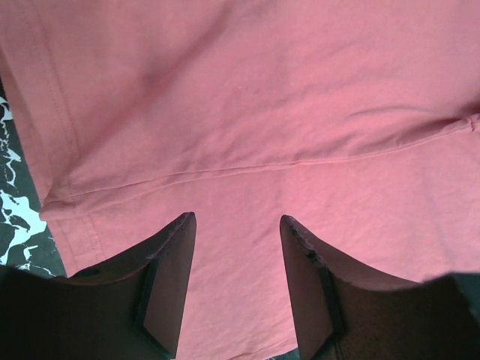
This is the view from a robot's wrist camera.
How far off is the pink cloth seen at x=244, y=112 from whoever took this picture, in centimeters? Answer in JSON.
Answer: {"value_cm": 23.4}
Which way, and how far, should the hand shift sideways to be centered on the pink cloth, in centimeters? Answer in JSON. Positive means right.
Answer: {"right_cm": 0.4}
